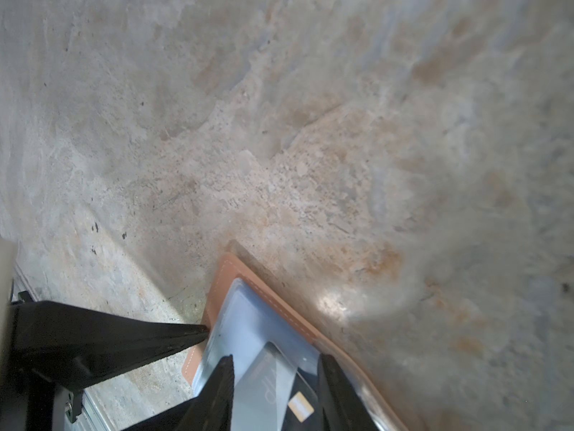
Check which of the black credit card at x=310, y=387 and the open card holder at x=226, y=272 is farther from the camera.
the open card holder

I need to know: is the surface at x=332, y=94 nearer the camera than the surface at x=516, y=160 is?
nope

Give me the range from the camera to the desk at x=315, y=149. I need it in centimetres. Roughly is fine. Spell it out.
ten centimetres

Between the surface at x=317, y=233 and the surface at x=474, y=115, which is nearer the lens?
the surface at x=474, y=115

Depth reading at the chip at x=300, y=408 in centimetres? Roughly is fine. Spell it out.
eleven centimetres

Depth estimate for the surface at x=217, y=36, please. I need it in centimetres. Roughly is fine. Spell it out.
twelve centimetres

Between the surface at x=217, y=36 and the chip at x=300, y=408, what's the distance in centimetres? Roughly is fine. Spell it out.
seventeen centimetres

